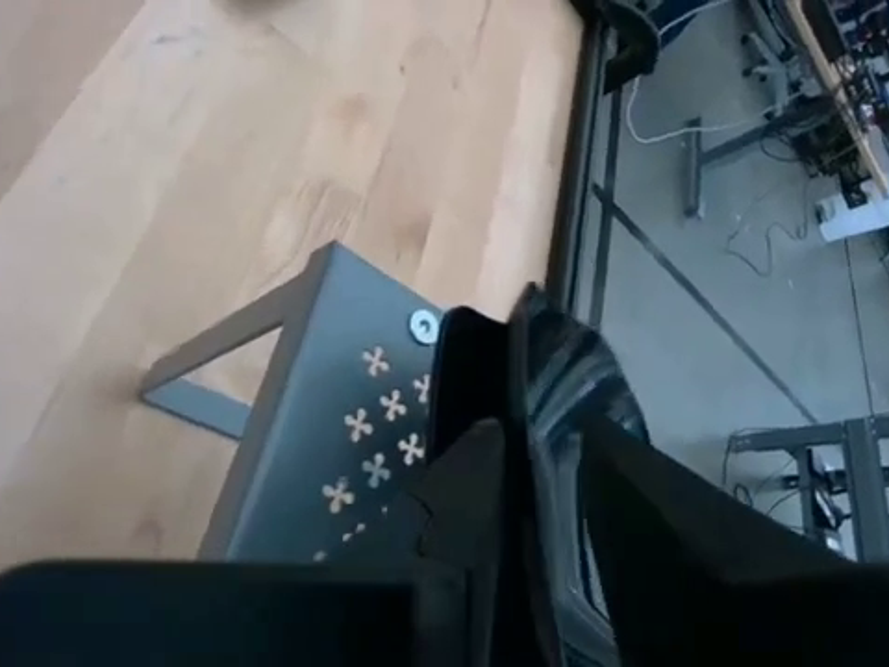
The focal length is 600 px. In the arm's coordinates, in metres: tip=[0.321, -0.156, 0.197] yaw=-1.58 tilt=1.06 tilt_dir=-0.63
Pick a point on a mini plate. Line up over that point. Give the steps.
Mini plate: pixel (560, 397)
Spot straight below the gripper: (538, 440)
Gap right in the image ≈ 0.003 m
Gap up in the image ≈ 0.008 m
Image right, in the arm's axes = (cos(yaw), sin(yaw)) = (cos(-1.58), sin(-1.58)) = (-0.009, -1.000)
Image up, in the arm's axes = (-sin(yaw), cos(yaw)) = (1.000, -0.009)
Move = gap right × image right + gap up × image up = 0.003 × (-0.009, -1.000) + 0.008 × (1.000, -0.009) = (0.008, -0.003) m
Goal = tip + move = (0.321, -0.156) + (0.008, -0.003) = (0.329, -0.159) m
Distance to move = √(0.008² + (-0.003)²) = 0.009 m
Already lined up (within 0.02 m)? 0.009 < 0.02, so yes
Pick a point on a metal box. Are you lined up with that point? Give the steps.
Metal box: pixel (319, 465)
Spot straight below the gripper: (538, 440)
Gap right in the image ≈ -0.017 m
Gap up in the image ≈ 0.000 m
Image right, in the arm's axes = (cos(yaw), sin(yaw)) = (cos(-1.58), sin(-1.58)) = (-0.009, -1.000)
Image up, in the arm's axes = (-sin(yaw), cos(yaw)) = (1.000, -0.009)
Move = gap right × image right + gap up × image up = -0.017 × (-0.009, -1.000) + 0.000 × (1.000, -0.009) = (0.000, 0.017) m
Goal = tip + move = (0.321, -0.156) + (0.000, 0.017) = (0.321, -0.139) m
Distance to move = √(0.000² + 0.017²) = 0.017 m
Lined up (within 0.02 m)? 0.017 < 0.02, so yes
